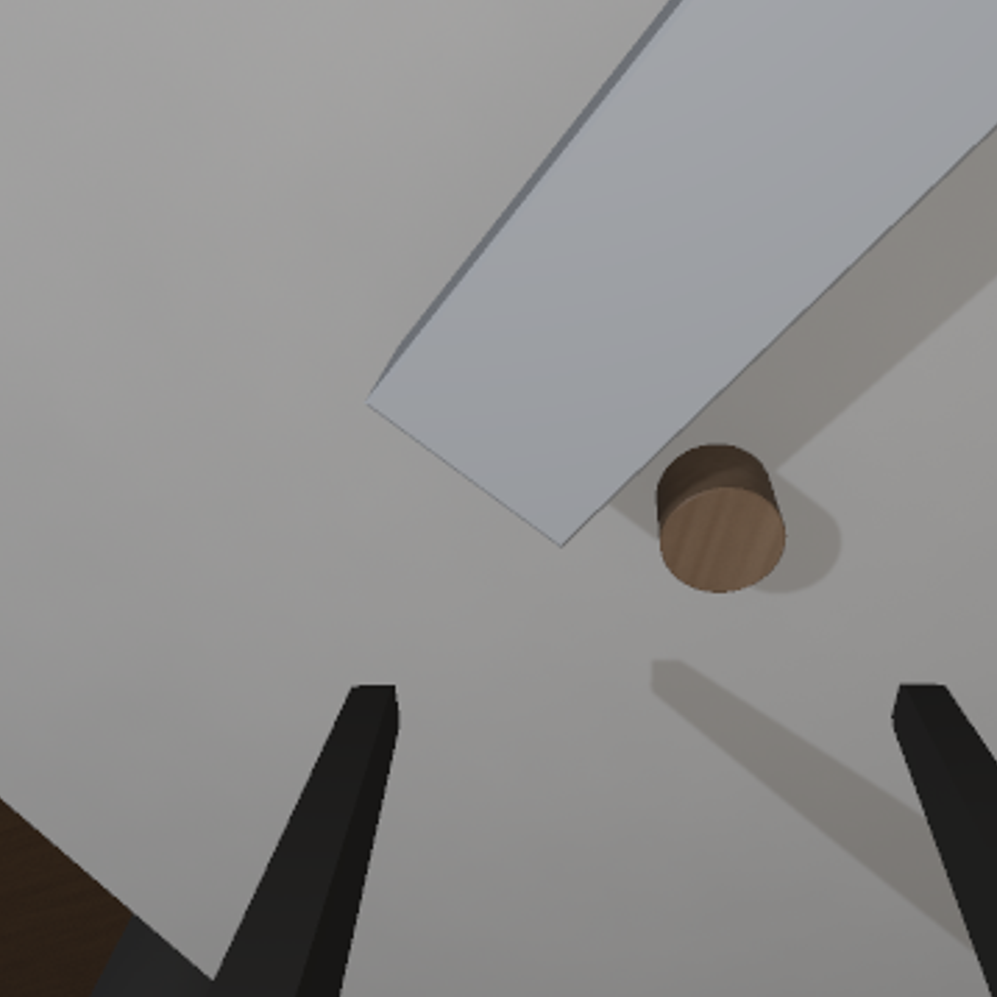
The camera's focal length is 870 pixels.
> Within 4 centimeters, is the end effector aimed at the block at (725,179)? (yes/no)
no
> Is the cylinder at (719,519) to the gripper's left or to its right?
right
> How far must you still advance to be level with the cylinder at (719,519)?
about 4.2 centimeters
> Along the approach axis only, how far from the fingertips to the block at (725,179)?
about 3.2 centimeters
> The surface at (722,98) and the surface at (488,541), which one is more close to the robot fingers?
the surface at (488,541)
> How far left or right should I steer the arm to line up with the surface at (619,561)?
0.2 centimeters to the left
